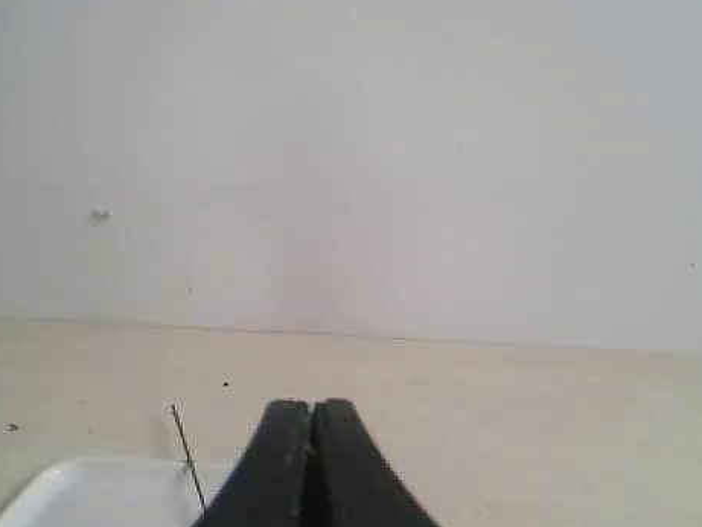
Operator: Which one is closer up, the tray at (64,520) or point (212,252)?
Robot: tray at (64,520)
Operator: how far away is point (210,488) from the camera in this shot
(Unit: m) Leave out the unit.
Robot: 0.484
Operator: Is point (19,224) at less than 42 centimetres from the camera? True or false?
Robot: false
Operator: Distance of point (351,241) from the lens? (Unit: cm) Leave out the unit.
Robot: 68.8
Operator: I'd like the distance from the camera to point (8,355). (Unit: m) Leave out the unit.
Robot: 0.685
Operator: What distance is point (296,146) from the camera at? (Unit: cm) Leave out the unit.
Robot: 65.8
